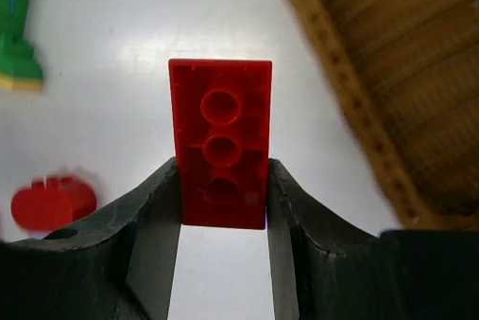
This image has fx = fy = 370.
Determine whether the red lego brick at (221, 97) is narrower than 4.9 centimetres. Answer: yes
